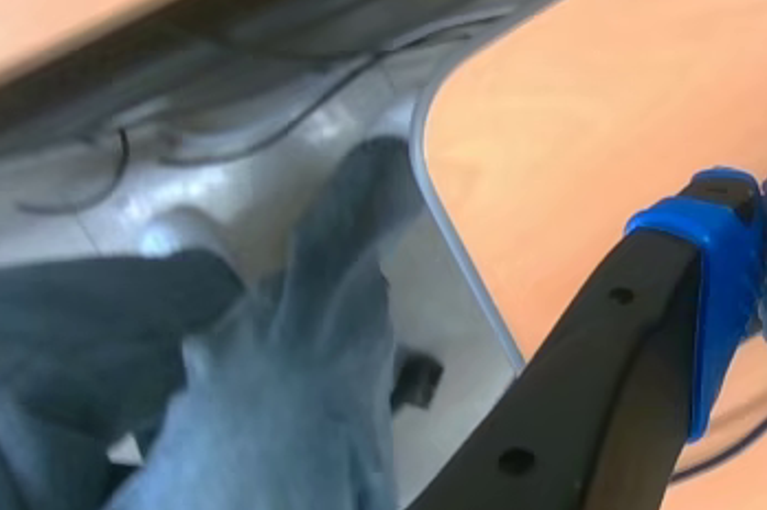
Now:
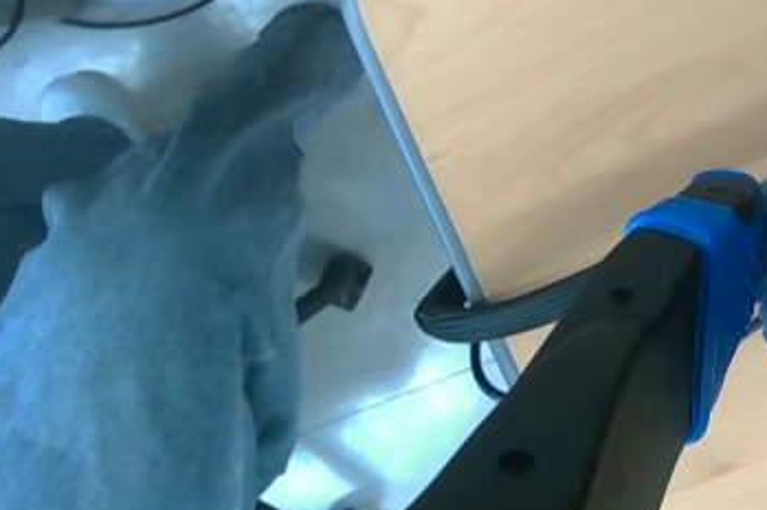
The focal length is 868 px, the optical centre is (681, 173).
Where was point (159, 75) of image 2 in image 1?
[245, 205]
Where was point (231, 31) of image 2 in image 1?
[307, 160]
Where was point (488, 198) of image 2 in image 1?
[545, 320]
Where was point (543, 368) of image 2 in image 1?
on the gripper
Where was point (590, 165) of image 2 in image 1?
hidden
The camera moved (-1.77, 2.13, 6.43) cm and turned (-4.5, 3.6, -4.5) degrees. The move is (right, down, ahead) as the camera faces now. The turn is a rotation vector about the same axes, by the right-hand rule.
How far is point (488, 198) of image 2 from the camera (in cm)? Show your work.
Same point in image 1: (545, 320)
Lens distortion: small
With the camera's turn undone = (545, 320) rotated by (4.5, -3.6, 4.5) degrees = (482, 239)
Disparity in y = 239 - 198 = 41 px
Pixels from centre = 239 - 173 = 66 px
Depth = (focal length * move down - pixels from centre * move ahead) / disparity = (868 * 2.13 - 66 * 6.43) / 41 = (1848.84 - 424.38) / 41 = 1424.46 / 41 = 34.7 cm
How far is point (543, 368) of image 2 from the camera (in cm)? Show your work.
Same point in image 1: it moves with the camera, so can't triangulate
Estimated depth: about 8.0 cm
